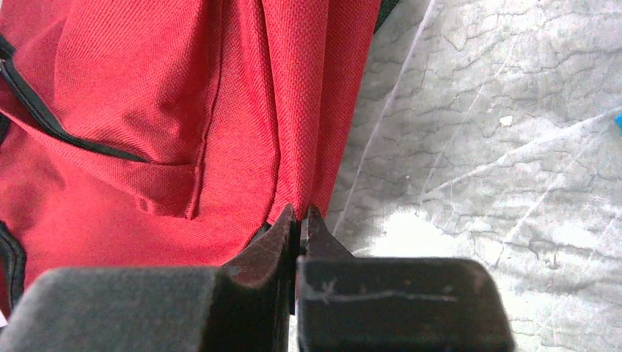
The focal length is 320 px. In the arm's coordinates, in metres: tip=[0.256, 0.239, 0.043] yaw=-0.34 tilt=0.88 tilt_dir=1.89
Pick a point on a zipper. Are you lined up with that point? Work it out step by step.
Zipper: at (39, 111)
Where the gripper would land, going straight down: (346, 196)
Error right in the picture ≈ -0.134 m
Error up in the picture ≈ 0.047 m
Picture right, in the arm's axes = (cos(yaw), sin(yaw)) = (cos(-0.34), sin(-0.34)) = (0.943, -0.333)
Picture up, in the arm's axes = (-sin(yaw), cos(yaw)) = (0.333, 0.943)
Move = error right × picture right + error up × picture up = -0.134 × (0.943, -0.333) + 0.047 × (0.333, 0.943) = (-0.111, 0.089) m
Goal = tip + move = (0.256, 0.239) + (-0.111, 0.089) = (0.145, 0.328) m
Length of the move = √((-0.111)² + 0.089²) = 0.142 m
Lined up (within 0.02 m)? 0.142 ≥ 0.02, so no
